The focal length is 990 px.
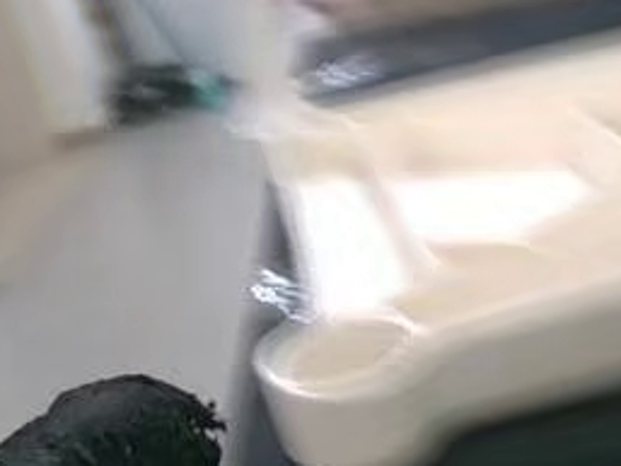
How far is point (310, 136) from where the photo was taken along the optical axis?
0.552 m

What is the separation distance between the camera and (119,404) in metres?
0.088

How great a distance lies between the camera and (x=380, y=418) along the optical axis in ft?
0.892

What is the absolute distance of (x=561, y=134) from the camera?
493mm

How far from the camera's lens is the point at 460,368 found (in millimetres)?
279

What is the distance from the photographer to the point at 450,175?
48.7 cm

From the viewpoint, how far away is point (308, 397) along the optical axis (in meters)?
0.278

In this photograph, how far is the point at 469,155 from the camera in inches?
19.94
